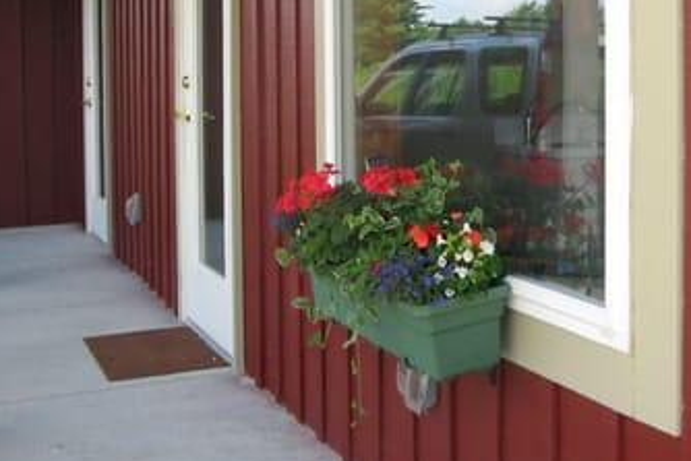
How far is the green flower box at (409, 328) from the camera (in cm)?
209.2
